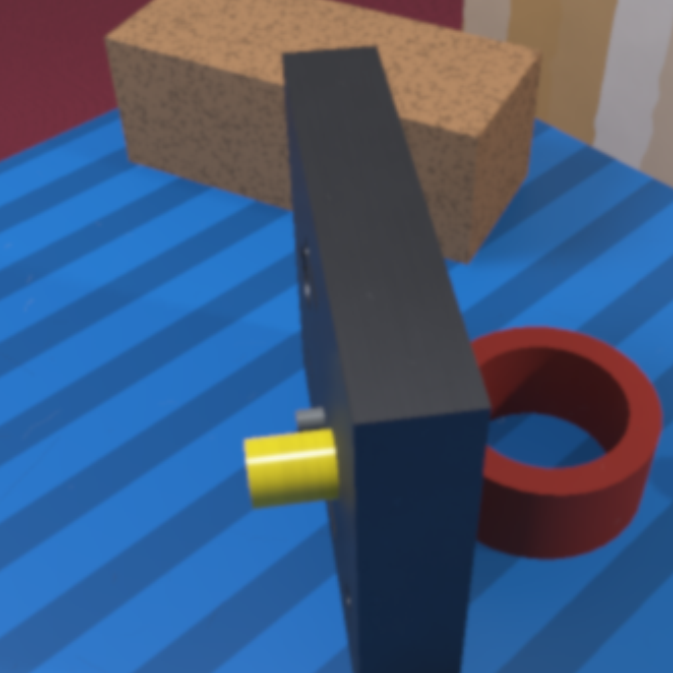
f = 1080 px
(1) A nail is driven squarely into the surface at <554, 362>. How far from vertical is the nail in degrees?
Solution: 90
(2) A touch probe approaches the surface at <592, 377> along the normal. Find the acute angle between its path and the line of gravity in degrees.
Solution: 90
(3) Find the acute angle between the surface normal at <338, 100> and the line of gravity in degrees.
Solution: 0
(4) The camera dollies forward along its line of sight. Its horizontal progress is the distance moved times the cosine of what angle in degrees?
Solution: 43
